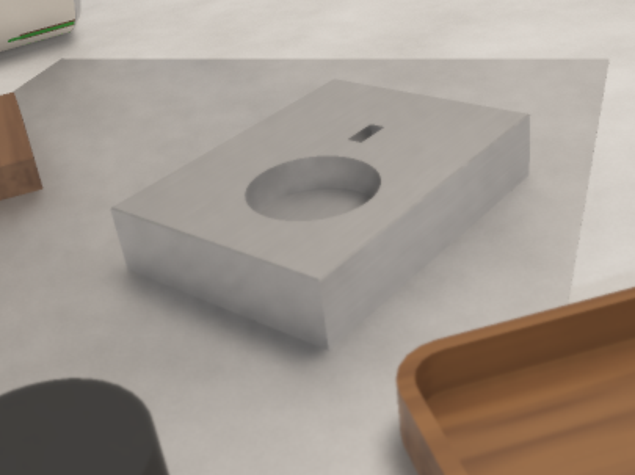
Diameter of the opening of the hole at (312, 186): 3.9 cm
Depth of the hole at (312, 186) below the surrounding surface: 1.1 cm
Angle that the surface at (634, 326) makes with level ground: 90 degrees
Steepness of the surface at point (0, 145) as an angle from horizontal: 0 degrees
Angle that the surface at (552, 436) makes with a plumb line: 90 degrees
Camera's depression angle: 30 degrees
